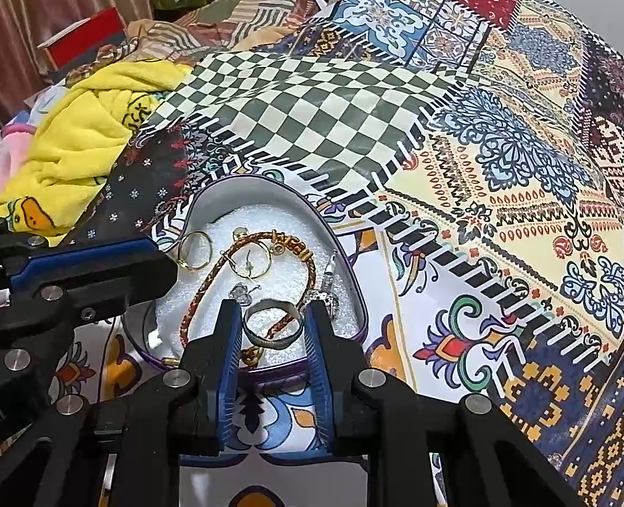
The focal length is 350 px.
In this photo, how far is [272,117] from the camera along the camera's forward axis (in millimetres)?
221

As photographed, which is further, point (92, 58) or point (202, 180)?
point (92, 58)

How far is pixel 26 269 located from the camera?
8.6 centimetres

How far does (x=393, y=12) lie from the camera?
1.357ft

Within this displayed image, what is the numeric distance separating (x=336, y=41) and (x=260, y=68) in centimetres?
17.4

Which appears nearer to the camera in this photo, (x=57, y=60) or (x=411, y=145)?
(x=411, y=145)

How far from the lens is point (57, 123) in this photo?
34.8 centimetres

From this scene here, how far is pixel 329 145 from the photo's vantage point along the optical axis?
216 mm

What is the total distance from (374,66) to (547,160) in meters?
0.150

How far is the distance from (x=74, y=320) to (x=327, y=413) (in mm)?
75

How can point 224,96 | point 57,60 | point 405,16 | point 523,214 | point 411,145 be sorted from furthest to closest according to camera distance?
1. point 57,60
2. point 405,16
3. point 224,96
4. point 411,145
5. point 523,214

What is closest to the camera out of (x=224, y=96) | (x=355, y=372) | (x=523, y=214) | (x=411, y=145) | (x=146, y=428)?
(x=146, y=428)

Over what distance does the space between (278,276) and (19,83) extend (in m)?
1.720

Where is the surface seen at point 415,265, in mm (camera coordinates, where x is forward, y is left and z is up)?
(177, -54, -7)

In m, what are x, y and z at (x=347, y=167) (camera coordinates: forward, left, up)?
(0.203, -0.021, 0.051)

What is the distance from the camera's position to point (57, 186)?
0.322m

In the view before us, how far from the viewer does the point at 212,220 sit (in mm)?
169

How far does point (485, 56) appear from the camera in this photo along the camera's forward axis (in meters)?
0.403

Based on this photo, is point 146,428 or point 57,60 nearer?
point 146,428

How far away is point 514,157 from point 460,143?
0.037 m

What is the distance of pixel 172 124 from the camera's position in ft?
0.804

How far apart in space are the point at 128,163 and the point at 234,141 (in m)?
0.120

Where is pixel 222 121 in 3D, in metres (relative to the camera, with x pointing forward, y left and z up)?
(0.221, 0.059, 0.089)
